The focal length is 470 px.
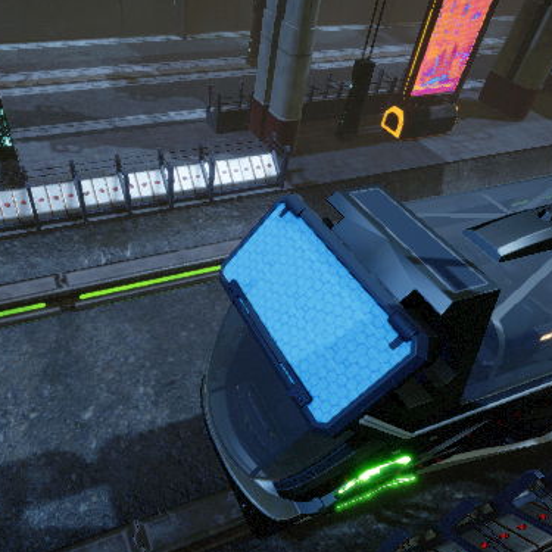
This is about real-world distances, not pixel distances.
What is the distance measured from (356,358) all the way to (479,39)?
16.9 meters

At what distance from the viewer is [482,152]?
1885 centimetres

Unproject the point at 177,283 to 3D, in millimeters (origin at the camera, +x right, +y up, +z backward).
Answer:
(-2681, -248, -12419)

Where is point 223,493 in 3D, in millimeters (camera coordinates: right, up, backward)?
(-922, -3776, -7617)

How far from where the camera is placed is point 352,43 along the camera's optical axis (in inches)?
1072

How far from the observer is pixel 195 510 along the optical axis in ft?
24.0

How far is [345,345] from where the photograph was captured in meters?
4.51

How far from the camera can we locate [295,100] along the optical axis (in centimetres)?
1553

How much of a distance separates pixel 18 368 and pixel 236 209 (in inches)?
300

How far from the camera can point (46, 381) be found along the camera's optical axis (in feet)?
31.4

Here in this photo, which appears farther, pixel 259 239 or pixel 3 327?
pixel 3 327

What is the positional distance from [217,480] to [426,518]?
3.76 meters

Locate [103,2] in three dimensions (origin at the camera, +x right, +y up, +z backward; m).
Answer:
(-8.06, 12.29, -22.88)

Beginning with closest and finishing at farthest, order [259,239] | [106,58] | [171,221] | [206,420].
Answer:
[259,239]
[206,420]
[171,221]
[106,58]

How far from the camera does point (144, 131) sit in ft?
55.1

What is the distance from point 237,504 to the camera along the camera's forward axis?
7521 mm

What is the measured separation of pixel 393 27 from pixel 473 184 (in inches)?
632

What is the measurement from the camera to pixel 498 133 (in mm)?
20355

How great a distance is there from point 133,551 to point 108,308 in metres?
6.41

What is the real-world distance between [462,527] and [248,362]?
4366 millimetres

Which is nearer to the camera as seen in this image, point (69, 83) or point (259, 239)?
point (259, 239)

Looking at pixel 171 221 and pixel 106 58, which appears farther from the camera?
pixel 106 58

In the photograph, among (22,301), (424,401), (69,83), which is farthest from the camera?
(69,83)
